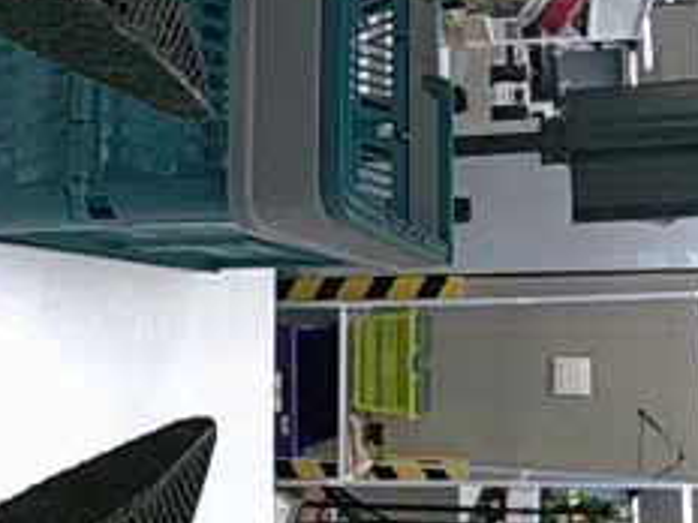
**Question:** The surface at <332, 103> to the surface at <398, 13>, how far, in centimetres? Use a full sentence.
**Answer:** The direct distance between the surface at <332, 103> and the surface at <398, 13> works out to 36cm.

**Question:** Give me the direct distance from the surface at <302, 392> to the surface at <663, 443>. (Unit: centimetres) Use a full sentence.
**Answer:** As the crow flies, the surface at <302, 392> to the surface at <663, 443> is 120cm.

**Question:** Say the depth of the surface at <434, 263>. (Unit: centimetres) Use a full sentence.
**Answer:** From the lens, the surface at <434, 263> is about 55cm away.

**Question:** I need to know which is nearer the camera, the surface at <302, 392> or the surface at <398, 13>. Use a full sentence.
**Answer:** For the surface at <302, 392> versus the surface at <398, 13>, closer to the camera is the surface at <398, 13>.

